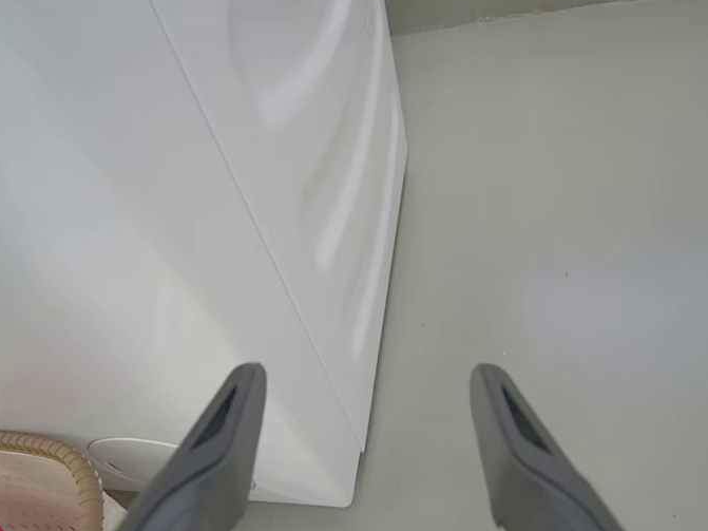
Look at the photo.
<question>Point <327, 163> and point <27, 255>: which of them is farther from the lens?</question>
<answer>point <327, 163></answer>
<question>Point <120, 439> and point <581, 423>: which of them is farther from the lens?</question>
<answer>point <581, 423></answer>
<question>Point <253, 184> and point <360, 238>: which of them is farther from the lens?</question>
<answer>point <360, 238></answer>
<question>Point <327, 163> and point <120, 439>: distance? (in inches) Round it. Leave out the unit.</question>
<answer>8</answer>
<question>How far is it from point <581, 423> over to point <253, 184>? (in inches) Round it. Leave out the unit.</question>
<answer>12</answer>
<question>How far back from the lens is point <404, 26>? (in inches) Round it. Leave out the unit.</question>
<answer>35</answer>
